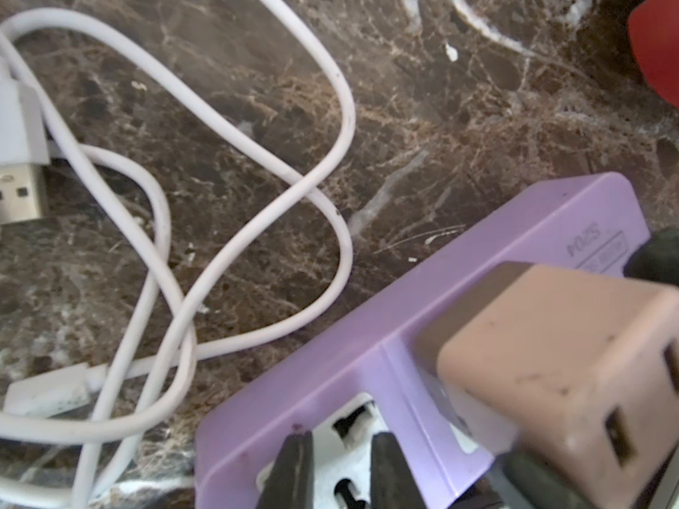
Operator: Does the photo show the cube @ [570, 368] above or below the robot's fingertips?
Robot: above
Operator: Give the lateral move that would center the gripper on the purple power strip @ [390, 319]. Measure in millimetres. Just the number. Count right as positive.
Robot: +15
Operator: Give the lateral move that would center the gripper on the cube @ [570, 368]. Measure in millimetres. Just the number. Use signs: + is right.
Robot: +40
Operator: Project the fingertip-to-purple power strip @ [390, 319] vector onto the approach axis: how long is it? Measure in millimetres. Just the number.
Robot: 28
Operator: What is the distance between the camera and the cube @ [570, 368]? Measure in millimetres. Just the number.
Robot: 69
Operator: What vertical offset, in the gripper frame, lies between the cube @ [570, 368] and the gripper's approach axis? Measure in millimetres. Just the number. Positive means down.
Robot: -37
